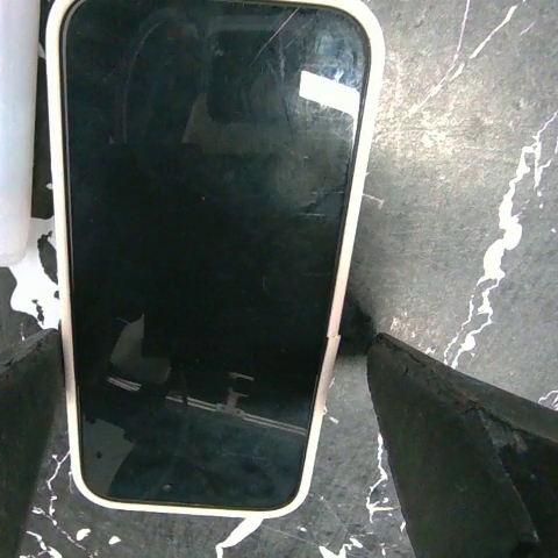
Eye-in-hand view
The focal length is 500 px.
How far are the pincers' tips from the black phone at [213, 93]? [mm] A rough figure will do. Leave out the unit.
70
